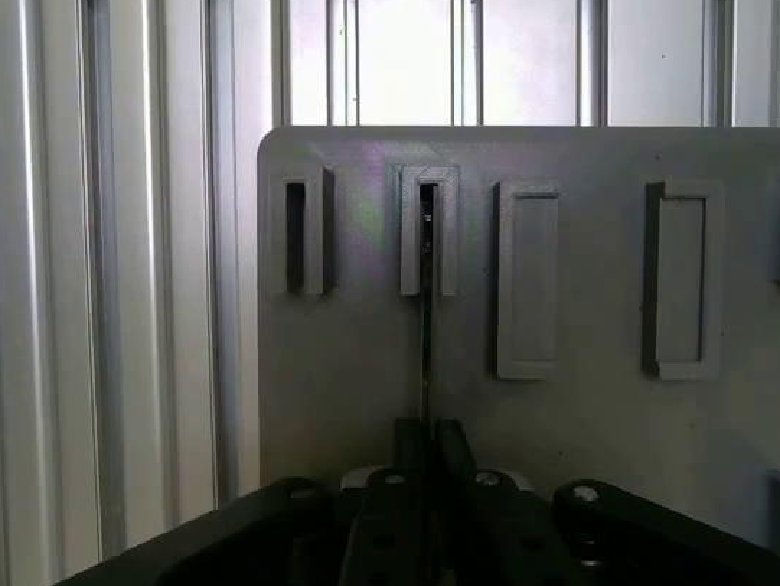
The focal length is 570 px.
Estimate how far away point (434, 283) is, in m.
0.16
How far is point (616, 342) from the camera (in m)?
0.17
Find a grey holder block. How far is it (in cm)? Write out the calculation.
Pixel: (684, 230)
Opposite edges: (681, 379), (686, 181)
Apparent size = √((686 - 681)² + (379 - 181)²) = 198 px
Actual size ≈ 5.8 cm
Depth = focal length · actual size / apparent size = 570 · 5.8 / 198 = 16.7 cm
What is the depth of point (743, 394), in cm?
17.5
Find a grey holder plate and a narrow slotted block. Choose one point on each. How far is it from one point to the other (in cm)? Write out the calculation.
Grey holder plate: pixel (613, 266), depth ≈ 17.4 cm
Narrow slotted block: pixel (526, 205), depth ≈ 16.6 cm
Gap in the image plane ≈ 3.4 cm
Depth gap = 17.4 - 16.6 = 0.8 cm
Straight-line distance = √(gap in the image plane² + depth gap²) = √(3.4² + 0.8²) = 3.5 cm
